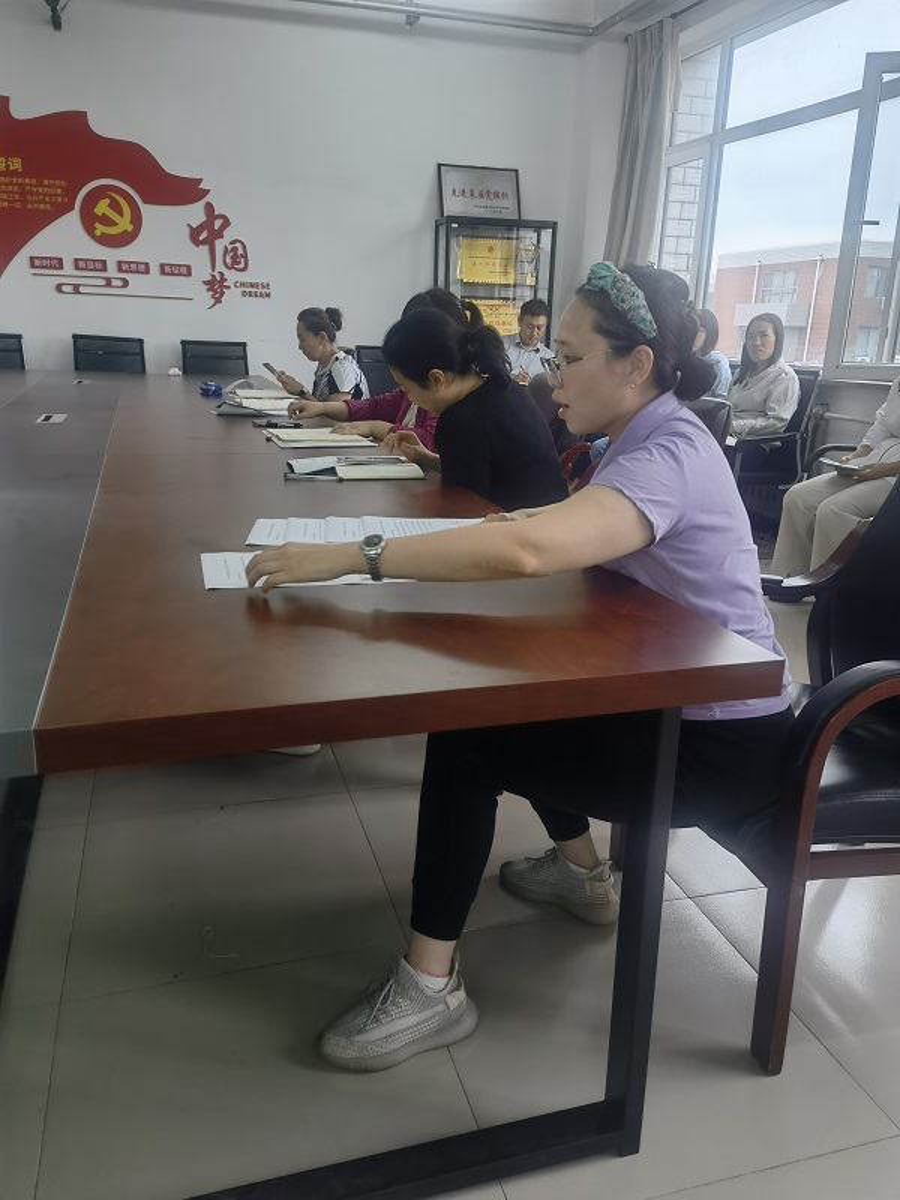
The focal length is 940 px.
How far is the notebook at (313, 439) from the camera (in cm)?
285.1
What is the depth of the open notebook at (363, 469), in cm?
237.0
